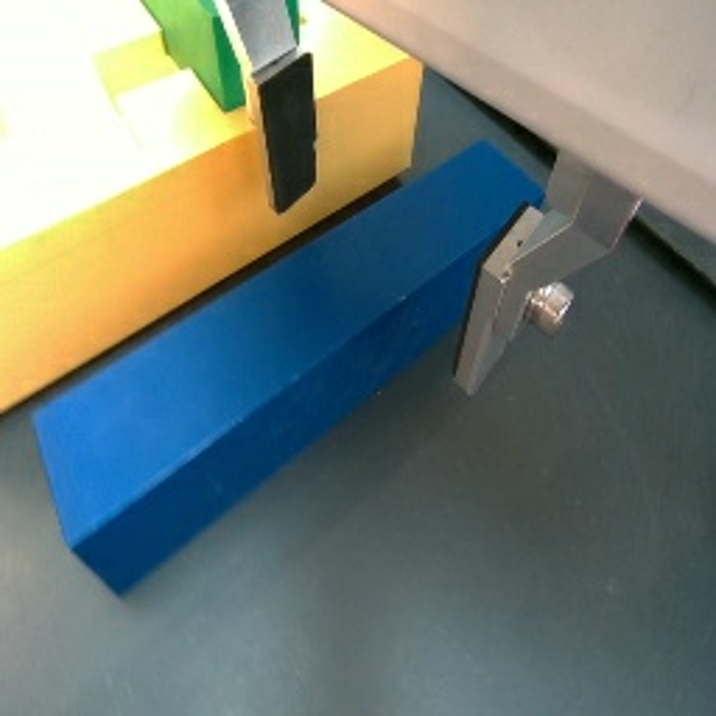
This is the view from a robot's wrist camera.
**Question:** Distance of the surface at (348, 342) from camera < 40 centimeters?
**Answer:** Yes

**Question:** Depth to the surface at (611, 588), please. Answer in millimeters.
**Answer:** About 149 millimeters

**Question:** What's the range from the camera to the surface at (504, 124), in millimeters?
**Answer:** About 280 millimeters

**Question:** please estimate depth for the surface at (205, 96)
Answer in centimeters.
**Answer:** About 18.0 centimeters

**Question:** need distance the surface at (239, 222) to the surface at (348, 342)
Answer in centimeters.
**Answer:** About 7.6 centimeters

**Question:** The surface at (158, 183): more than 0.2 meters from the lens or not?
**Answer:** No

